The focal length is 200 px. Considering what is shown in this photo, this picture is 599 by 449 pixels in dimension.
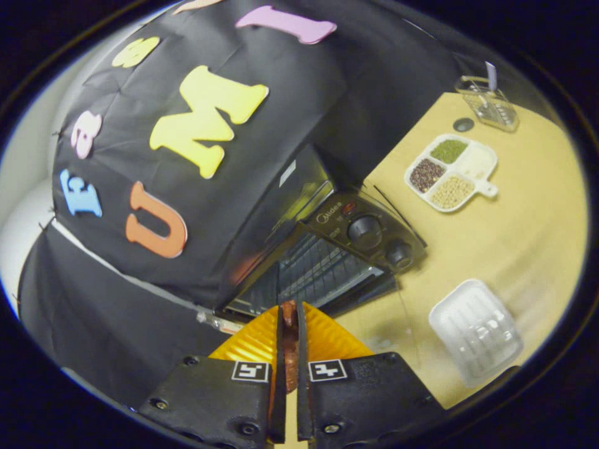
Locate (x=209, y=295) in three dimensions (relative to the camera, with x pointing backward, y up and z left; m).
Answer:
(-0.783, -0.364, 0.401)

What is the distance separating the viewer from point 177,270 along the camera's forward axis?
2.367 ft

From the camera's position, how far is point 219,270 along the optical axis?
728mm

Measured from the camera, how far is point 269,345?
8.4 cm

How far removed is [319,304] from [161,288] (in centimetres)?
86.6

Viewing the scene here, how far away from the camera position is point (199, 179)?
0.559 m

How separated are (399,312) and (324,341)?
0.221 metres

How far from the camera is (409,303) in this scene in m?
0.240

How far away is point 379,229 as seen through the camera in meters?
0.189

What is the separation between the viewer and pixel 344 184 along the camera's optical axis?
19.5 centimetres

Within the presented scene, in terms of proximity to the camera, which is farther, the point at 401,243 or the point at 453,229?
the point at 453,229

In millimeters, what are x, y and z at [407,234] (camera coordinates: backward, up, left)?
(-201, -12, -121)

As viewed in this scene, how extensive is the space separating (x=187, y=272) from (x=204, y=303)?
21.9 cm

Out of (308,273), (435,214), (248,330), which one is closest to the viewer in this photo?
(248,330)

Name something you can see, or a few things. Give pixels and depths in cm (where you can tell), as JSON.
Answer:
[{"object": "toaster oven", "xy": [323, 249], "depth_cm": 41.6}, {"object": "counter", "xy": [510, 237]}, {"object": "empty white tray", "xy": [477, 330]}]

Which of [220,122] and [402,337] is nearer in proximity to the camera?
[402,337]

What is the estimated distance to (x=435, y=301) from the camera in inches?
8.06

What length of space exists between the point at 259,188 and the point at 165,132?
393 mm
